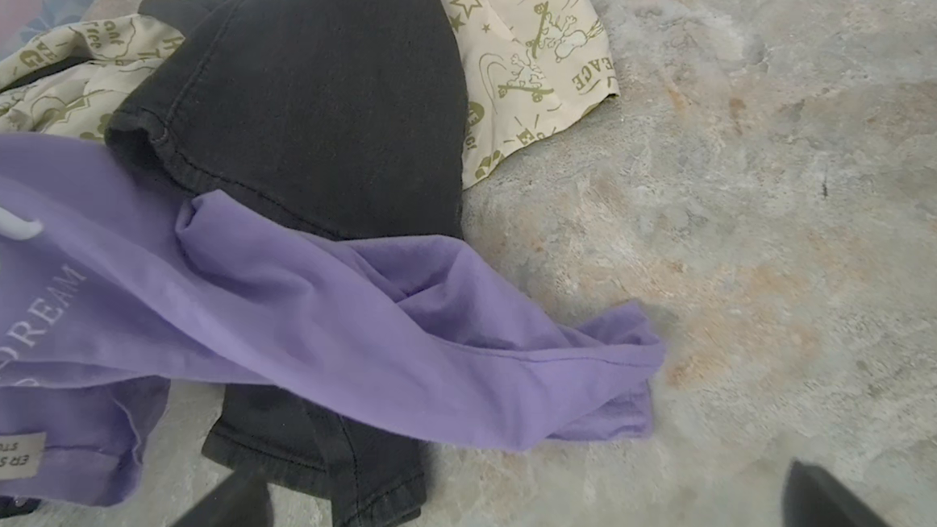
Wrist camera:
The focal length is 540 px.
After a pan to centre the cloth @ <298, 304> that goes twice as far as needed, on which side of centre does the cloth @ <298, 304> end up, right or left?
[a] right
[b] left
Answer:
a
Is the strip of image to the left of the cloth @ <298, 304> narrower than the strip to its right?
[a] yes
[b] no
Answer:
a
Would turning the camera right swing it away from or toward the charcoal garment @ <314, 79>?
[a] toward
[b] away from
Answer:
b
Would you be wrong to say the charcoal garment @ <314, 79> is in neither the centre nor the left of the picture?
[a] no
[b] yes
Answer:
b
